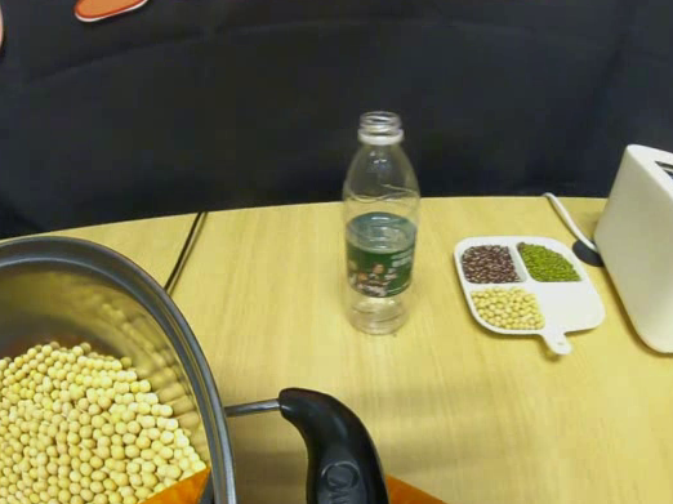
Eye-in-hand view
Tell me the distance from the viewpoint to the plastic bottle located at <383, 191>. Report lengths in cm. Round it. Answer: 29 centimeters
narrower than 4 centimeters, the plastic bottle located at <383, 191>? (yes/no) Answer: no
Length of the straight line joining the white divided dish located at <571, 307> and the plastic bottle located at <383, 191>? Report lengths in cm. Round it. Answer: 27 centimeters
